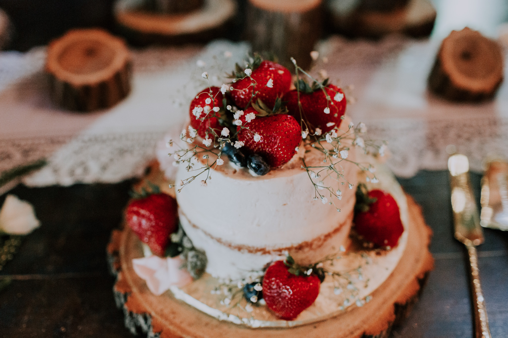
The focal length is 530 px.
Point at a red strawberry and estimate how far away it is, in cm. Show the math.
Position in the image: (272, 138)
Endpoints: (238, 135), (301, 140)
Span in the image = sqrt((301 - 238)^2 + (140 - 135)^2) = 63 px
Physical span: about 4.8 cm
Depth = focal length * physical span / span in the image = 530 * 4.8 / 63 = 40.4 cm
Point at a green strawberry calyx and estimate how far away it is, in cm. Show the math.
Position in the image: (267, 110)
Endpoints: (252, 107), (287, 108)
Span in the image = sqrt((287 - 252)^2 + (108 - 107)^2) = 35 px
Physical span: about 2.7 cm
Depth = focal length * physical span / span in the image = 530 * 2.7 / 35 = 40.9 cm
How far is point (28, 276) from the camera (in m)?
0.548
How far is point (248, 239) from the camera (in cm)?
44.7
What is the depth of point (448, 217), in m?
0.614
